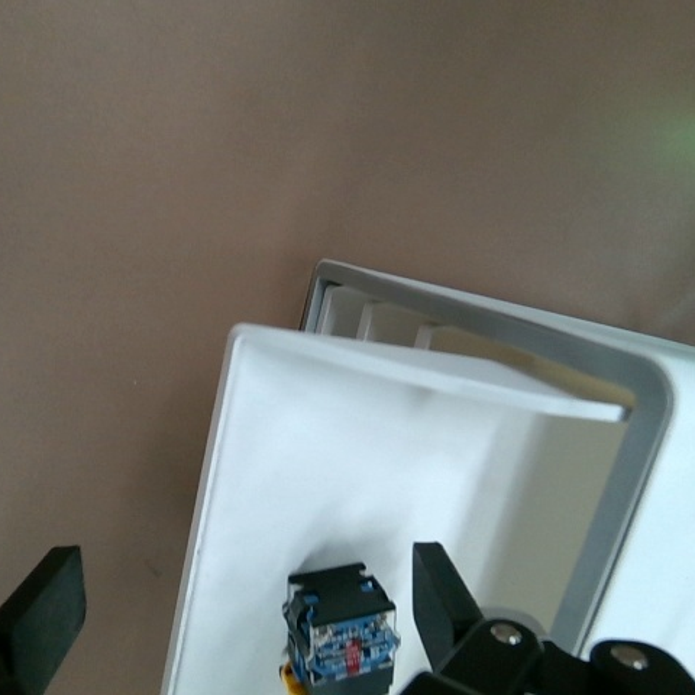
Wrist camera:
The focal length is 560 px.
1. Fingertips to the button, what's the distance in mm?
It measures 62 mm.
